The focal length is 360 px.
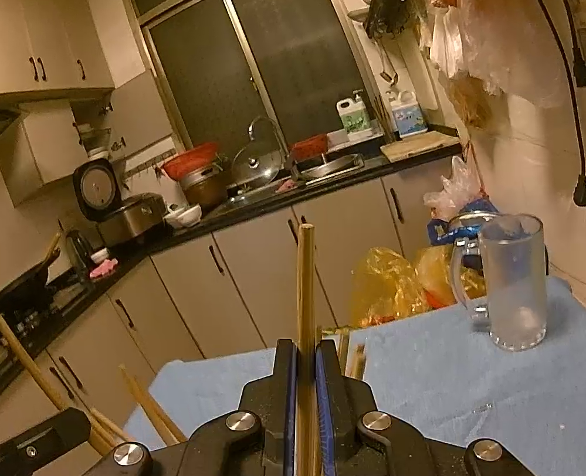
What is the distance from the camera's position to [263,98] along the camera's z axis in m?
1.854

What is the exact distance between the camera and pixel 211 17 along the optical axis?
173.3 cm

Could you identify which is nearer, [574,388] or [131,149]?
[574,388]

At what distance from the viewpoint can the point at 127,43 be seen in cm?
174.6

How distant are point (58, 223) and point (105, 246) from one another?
1.102ft

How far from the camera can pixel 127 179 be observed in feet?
6.611

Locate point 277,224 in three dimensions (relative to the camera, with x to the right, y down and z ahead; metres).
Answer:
(-0.061, -0.055, 1.434)

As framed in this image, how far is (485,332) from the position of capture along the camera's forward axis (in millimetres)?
415

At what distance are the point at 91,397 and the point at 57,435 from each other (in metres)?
1.134

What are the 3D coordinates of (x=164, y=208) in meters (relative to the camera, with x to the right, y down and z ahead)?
(-0.702, -0.163, 1.885)

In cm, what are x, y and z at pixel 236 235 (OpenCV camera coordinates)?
(-23.5, -0.9, 147.9)

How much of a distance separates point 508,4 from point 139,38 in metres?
2.007

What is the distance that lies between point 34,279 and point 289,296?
3.474 ft

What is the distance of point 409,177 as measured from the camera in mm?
1281

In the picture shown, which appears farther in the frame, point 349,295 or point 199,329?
point 199,329

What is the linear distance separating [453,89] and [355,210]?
0.619 metres

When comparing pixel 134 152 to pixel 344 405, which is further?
pixel 134 152

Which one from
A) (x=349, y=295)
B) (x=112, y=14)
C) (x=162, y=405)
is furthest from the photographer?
(x=112, y=14)

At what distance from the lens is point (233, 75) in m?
1.841

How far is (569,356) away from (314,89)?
1793 millimetres

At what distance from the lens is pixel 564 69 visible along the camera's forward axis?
15.08 inches

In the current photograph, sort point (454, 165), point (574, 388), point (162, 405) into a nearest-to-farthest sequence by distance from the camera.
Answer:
point (574, 388) → point (162, 405) → point (454, 165)

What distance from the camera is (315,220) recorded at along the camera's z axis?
1.409 metres
